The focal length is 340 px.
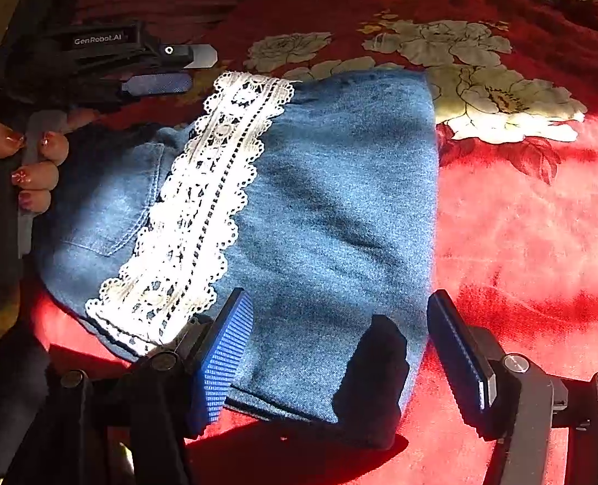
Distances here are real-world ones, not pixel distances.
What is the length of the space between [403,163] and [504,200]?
0.060 metres

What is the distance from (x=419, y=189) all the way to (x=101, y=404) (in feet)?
0.526

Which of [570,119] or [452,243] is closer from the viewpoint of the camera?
[452,243]

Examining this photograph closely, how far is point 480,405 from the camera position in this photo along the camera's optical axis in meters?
0.064

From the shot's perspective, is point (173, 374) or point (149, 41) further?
point (149, 41)

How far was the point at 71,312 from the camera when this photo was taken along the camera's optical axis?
0.644 feet

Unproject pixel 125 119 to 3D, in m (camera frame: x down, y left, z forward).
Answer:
(-0.149, 0.226, 0.371)

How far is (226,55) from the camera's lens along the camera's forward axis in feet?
1.293

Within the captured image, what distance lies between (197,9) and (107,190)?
2.063 ft

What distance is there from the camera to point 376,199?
16.3 cm

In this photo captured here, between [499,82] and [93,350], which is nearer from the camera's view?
[93,350]

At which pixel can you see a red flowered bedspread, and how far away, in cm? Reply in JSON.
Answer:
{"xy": [591, 224], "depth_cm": 13.0}

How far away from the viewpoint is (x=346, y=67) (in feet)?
0.966

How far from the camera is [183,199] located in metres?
0.192

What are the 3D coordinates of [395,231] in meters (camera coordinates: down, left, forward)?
(-0.005, -0.044, 0.152)

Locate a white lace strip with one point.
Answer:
[199,202]

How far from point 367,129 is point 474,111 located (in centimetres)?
9.9

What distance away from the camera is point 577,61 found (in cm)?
22.6

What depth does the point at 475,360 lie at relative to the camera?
2.92 inches
